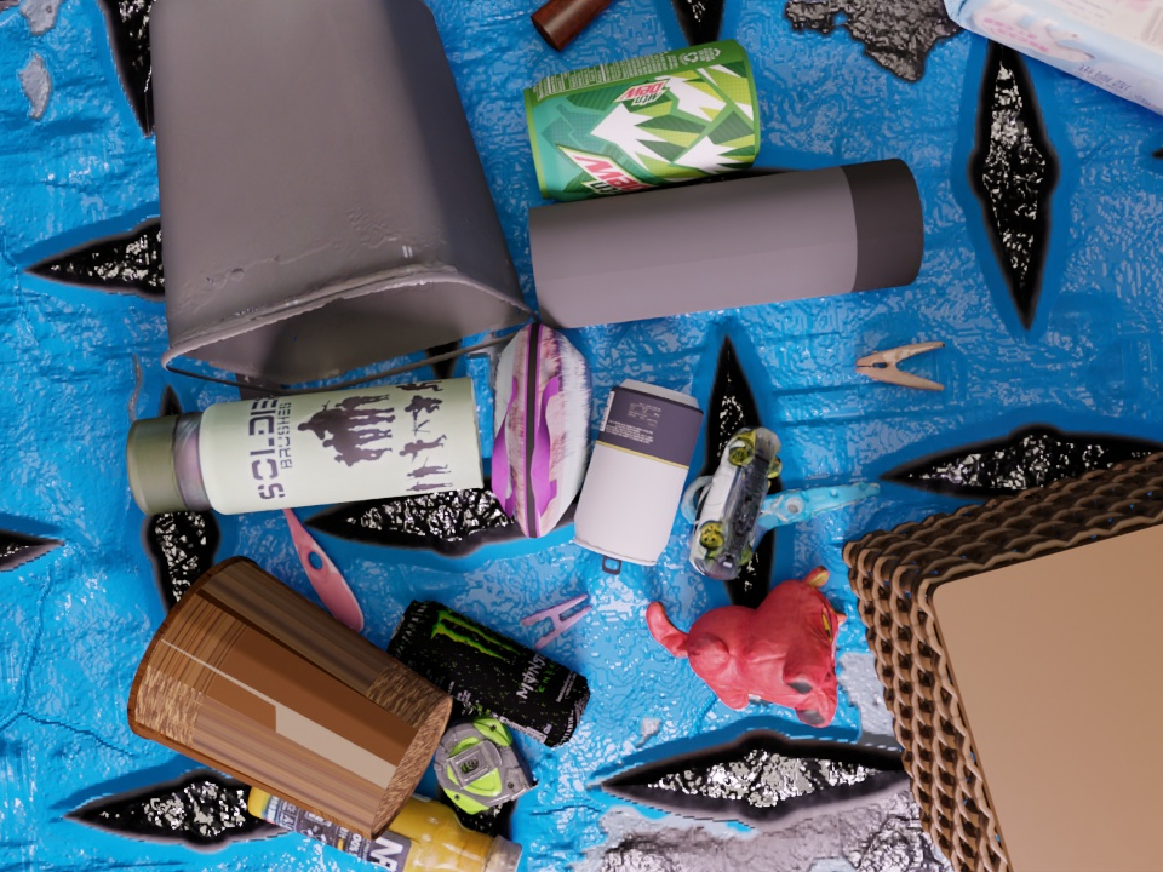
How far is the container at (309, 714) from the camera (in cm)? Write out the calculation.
Edges: (158, 628), (428, 763)
Real span across the line of sight ~ 19.5 cm
Span in pixels = sqrt((428 - 158)**2 + (763 - 628)**2) = 302 px
Focal length ~ 1110 px
Distance from the camera = focal length * real span / span in pixels = 1110 * 19.5 / 302 = 71.7 cm
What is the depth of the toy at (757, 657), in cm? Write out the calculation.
Edges: (646, 620), (845, 620)
Real span across the line of sight ~ 13.3 cm
Span in pixels = 845 - 646 = 199 px
Distance from the camera = focal length * real span / span in pixels = 1110 * 13.3 / 199 = 74.2 cm
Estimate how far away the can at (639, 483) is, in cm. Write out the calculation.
Edges: (659, 386), (609, 560)
Real span across the line of sight ~ 12.1 cm
Span in pixels = sqrt((659 - 609)**2 + (560 - 386)**2) = 181 px
Distance from the camera = focal length * real span / span in pixels = 1110 * 12.1 / 181 = 74.2 cm
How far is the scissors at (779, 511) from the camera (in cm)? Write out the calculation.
Edges: (688, 487), (878, 493)
Real span across the line of sight ~ 13.0 cm
Span in pixels = sqrt((878 - 688)**2 + (493 - 487)**2) = 190 px
Distance from the camera = focal length * real span / span in pixels = 1110 * 13.0 / 190 = 75.9 cm
